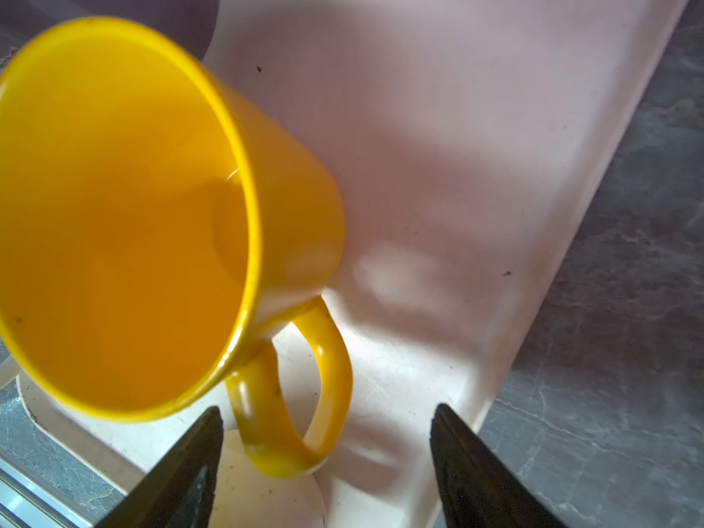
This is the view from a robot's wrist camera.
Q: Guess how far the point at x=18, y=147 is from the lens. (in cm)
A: Around 7 centimeters.
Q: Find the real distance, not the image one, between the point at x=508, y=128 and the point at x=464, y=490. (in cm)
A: Around 13 centimeters.
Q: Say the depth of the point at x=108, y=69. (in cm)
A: Around 6 centimeters.
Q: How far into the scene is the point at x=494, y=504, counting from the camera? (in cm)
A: Around 7 centimeters.
